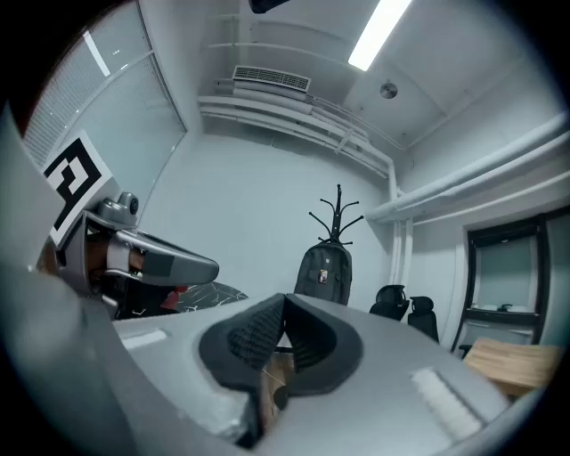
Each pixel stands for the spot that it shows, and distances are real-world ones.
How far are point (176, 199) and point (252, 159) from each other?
1091 millimetres

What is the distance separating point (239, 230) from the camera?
144.3 cm

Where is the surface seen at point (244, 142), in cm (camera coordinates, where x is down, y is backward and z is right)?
(-117.5, -168.4, -57.9)

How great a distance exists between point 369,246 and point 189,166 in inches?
107.68

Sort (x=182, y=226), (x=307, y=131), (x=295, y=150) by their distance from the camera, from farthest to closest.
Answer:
(x=295, y=150) > (x=307, y=131) > (x=182, y=226)

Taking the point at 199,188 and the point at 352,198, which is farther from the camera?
the point at 352,198

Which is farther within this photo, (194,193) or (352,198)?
(352,198)

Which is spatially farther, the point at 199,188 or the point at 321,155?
the point at 321,155

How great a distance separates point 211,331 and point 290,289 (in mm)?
1514

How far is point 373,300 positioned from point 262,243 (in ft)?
5.75

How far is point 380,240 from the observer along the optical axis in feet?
5.92

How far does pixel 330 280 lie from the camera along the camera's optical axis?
705 millimetres

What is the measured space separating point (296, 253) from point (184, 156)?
1.98 m

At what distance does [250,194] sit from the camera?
154.8 centimetres

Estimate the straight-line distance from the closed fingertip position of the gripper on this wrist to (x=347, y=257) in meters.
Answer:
0.69

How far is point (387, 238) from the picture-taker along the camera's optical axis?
1843 millimetres

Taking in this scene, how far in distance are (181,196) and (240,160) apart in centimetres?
87.6

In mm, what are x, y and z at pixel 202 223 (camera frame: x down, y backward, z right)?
(-30, -1391, -943)

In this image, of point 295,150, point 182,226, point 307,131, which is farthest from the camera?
point 295,150

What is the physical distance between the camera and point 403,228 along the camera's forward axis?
1464 millimetres

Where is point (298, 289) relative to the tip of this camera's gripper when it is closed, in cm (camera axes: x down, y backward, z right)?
(32.1, -62.9, 8.5)

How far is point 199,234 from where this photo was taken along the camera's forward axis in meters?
1.36

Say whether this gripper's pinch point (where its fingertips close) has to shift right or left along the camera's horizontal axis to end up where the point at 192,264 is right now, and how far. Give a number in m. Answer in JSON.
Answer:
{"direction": "left", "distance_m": 0.077}

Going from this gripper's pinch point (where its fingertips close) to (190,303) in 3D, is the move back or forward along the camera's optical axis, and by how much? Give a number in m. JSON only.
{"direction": "forward", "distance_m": 0.854}

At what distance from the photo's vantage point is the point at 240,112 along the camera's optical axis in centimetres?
134.7

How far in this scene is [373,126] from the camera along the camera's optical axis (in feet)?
4.71

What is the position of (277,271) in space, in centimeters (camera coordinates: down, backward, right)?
(49.9, -142.5, -8.7)
